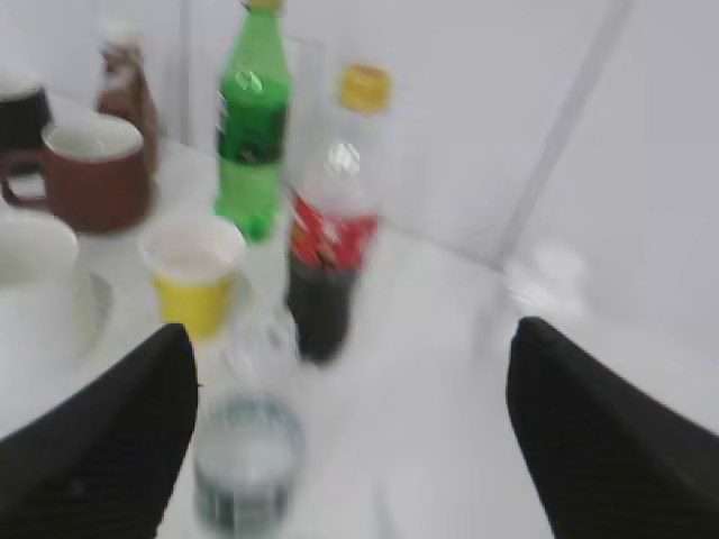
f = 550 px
**Question:** Viewed upside down, would the bottle at (255,84) look higher in the photo than the white mug?
**Answer:** no

**Question:** To tow the white mug over to the bottle at (255,84), which way should the robot drag it, left or right?
**Answer:** right

**Question:** Right or left: which direction should I push the white mug to widen its gap from the photo's centre line?
**Answer:** left

**Question:** If this photo were rotated 180 degrees, which would then sit nearer the bottom edge, the white mug or the bottle at (255,84)?
**Answer:** the bottle

**Question:** In the camera's view, would moving the gripper a little to the right bring it sideways nearer to the bottle at (255,84)?
**Answer:** no

